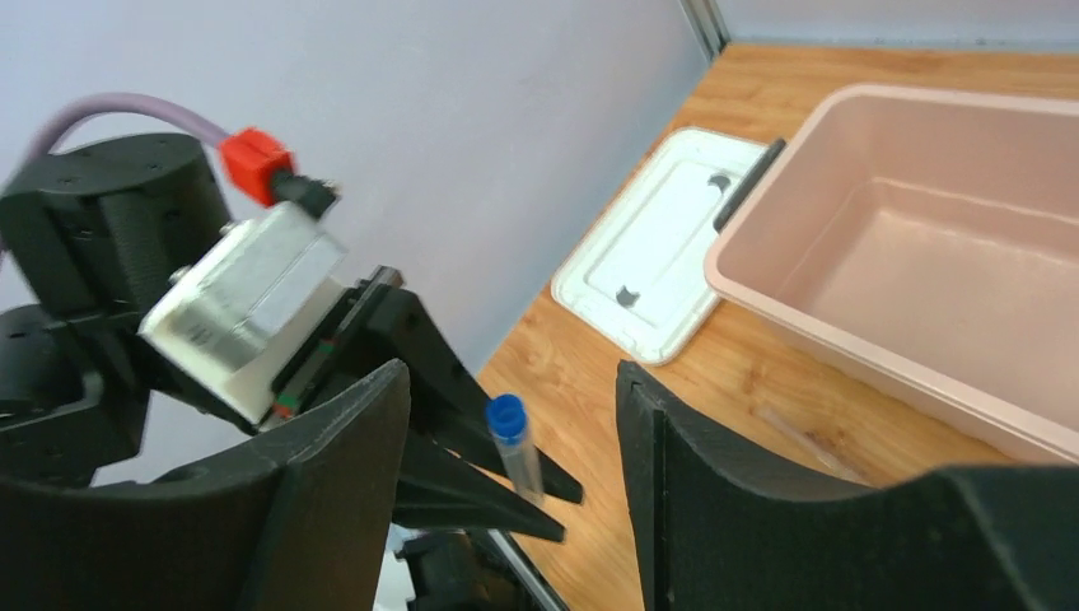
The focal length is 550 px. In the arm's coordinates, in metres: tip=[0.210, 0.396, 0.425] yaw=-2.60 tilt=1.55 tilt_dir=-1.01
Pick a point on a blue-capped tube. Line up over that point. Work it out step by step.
Blue-capped tube: pixel (507, 416)
Spot straight below the gripper: (825, 607)
Error right in the image ≈ -0.025 m
Error up in the image ≈ 0.008 m
Image right, in the arm's axes = (cos(yaw), sin(yaw)) = (cos(-2.60), sin(-2.60)) = (-0.857, -0.516)
Image up, in the arm's axes = (-sin(yaw), cos(yaw)) = (0.516, -0.857)
Move = error right * image right + error up * image up = -0.025 * (-0.857, -0.516) + 0.008 * (0.516, -0.857) = (0.026, 0.006) m
Goal = tip + move = (0.210, 0.396) + (0.026, 0.006) = (0.236, 0.402) m
Length of the move = sqrt(0.026^2 + 0.006^2) = 0.027 m
Already lined up (within 0.02 m)? 0.027 >= 0.02, so no
